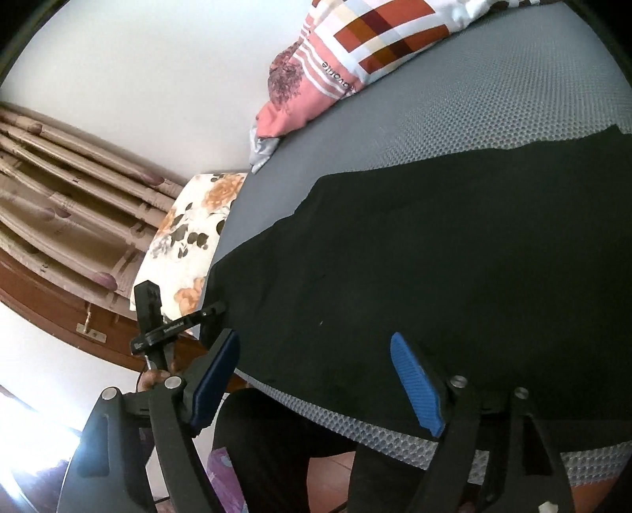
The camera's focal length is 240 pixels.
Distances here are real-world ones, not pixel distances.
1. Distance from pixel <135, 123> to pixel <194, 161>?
roughly 0.344 m
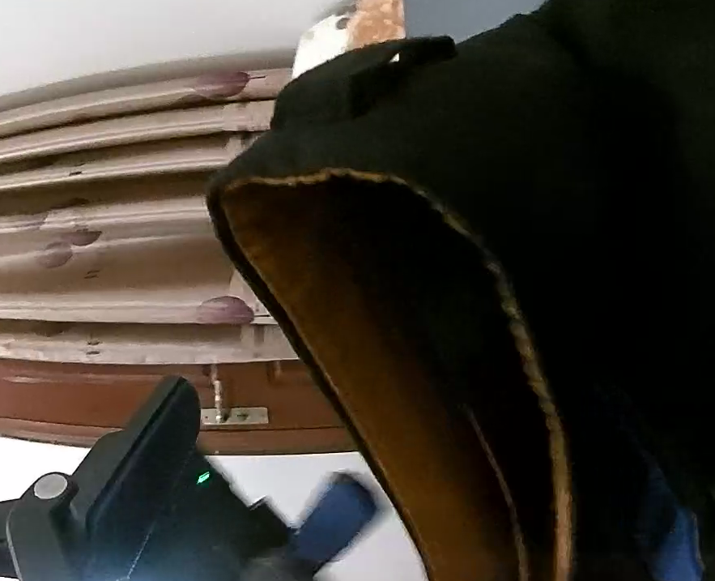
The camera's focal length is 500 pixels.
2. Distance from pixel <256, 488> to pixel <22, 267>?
roughly 0.862 m
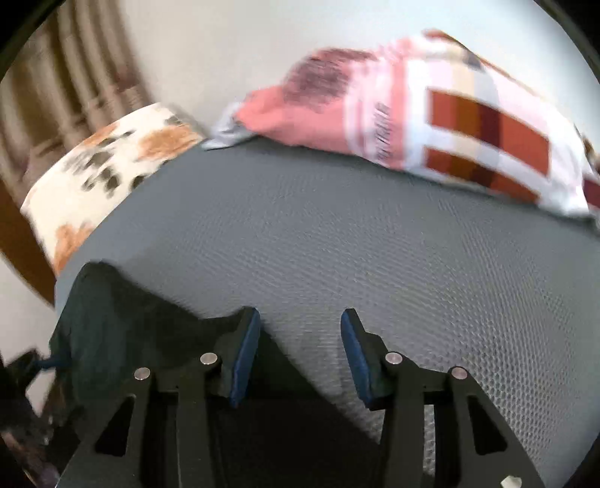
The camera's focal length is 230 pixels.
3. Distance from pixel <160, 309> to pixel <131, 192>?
roughly 0.437 m
